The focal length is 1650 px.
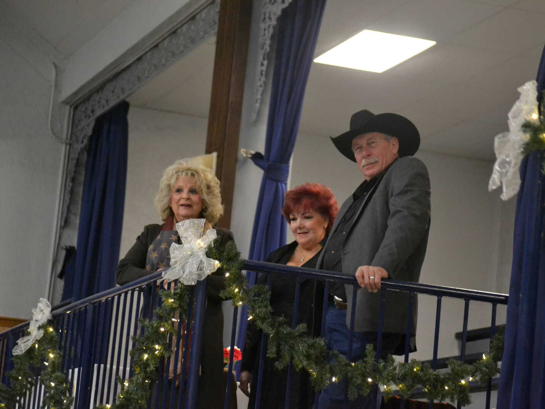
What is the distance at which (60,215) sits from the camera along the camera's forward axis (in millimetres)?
18753

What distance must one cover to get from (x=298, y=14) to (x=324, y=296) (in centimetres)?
472

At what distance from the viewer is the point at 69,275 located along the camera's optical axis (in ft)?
60.4

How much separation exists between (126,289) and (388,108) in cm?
1092

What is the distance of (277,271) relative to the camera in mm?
6688

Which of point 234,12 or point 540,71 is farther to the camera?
point 234,12

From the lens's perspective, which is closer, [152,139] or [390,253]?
[390,253]

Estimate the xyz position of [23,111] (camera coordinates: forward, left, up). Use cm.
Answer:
(1848, 279, 104)

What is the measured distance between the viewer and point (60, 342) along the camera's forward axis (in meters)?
8.96

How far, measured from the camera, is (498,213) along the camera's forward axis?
69.8ft

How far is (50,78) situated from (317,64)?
166 inches

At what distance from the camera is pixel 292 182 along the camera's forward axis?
1997 centimetres

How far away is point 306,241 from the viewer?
783 centimetres

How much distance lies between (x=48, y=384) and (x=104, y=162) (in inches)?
373

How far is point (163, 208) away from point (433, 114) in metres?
10.1

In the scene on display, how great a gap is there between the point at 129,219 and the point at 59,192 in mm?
906

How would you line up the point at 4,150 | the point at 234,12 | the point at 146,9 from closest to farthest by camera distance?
the point at 234,12 < the point at 146,9 < the point at 4,150

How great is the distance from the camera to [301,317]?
7.17m

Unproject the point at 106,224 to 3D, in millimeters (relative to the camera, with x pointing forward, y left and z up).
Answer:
(17413, 1750, -209)

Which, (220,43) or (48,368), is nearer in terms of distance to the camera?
(48,368)

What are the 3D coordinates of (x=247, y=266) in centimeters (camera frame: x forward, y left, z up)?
(672, 10, -25)

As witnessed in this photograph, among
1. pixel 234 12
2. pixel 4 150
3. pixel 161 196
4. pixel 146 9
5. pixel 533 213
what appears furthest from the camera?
pixel 4 150

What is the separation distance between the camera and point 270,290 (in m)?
6.94
